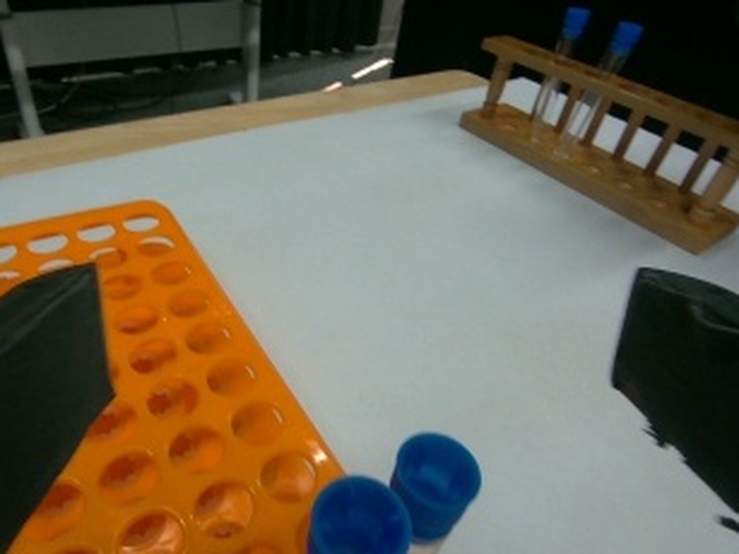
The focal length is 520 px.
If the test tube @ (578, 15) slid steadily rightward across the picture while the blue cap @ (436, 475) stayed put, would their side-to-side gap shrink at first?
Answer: no
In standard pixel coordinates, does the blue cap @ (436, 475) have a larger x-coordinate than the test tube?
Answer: no
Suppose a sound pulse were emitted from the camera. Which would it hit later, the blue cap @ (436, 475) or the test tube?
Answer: the test tube
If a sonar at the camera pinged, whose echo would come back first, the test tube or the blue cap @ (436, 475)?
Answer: the blue cap
